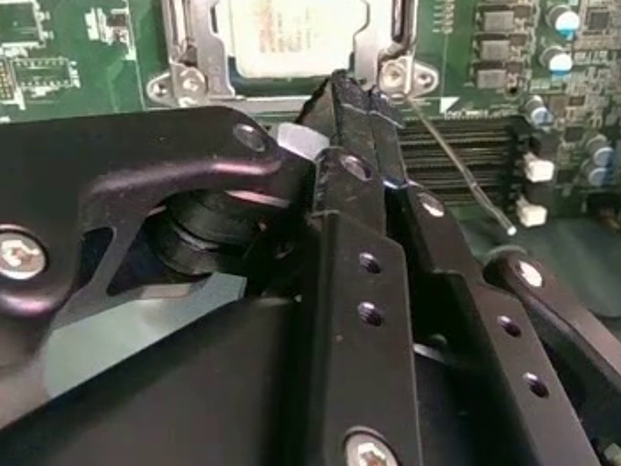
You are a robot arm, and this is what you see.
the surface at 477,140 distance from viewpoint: 0.259m
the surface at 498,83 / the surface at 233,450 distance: 0.200m
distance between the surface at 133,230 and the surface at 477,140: 0.187m
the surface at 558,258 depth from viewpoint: 0.267m
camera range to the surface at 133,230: 0.096m
